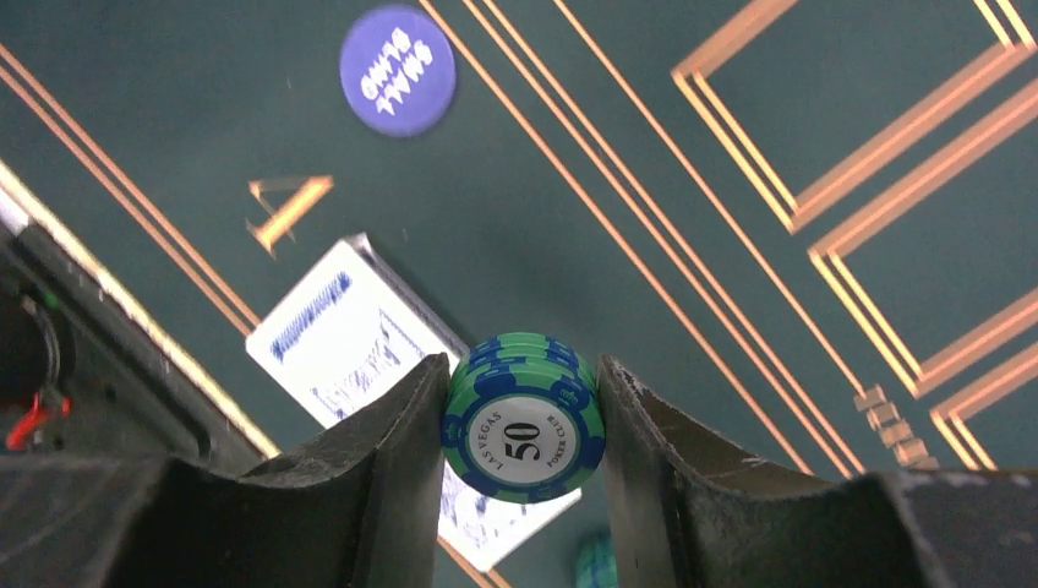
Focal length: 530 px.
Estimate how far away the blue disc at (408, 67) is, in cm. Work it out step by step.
True size ≈ 4.6 cm
Edge pixels: (345, 88), (451, 53)
Size in the image = √((451 - 345)² + (88 - 53)²) = 112 px
Depth = focal length · true size / size in the image = 530 · 4.6 / 112 = 21.8 cm
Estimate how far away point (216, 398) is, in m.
0.26
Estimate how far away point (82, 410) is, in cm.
25.2
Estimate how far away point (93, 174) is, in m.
0.23
